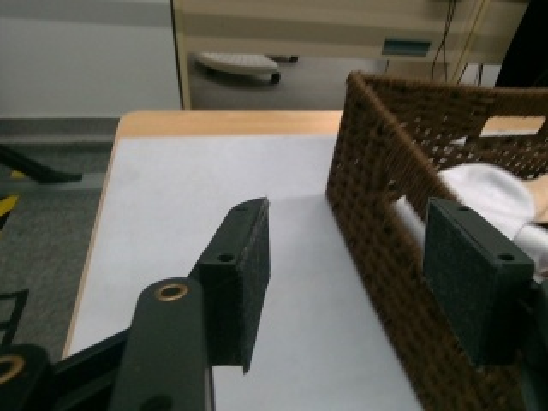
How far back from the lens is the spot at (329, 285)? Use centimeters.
28.9 cm
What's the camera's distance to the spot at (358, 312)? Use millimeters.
271 mm
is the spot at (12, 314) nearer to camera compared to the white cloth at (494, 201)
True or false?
false
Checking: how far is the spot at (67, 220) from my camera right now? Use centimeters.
118.7 cm
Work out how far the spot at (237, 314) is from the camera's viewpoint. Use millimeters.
76 mm
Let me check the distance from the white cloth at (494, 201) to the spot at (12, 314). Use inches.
42.3 in
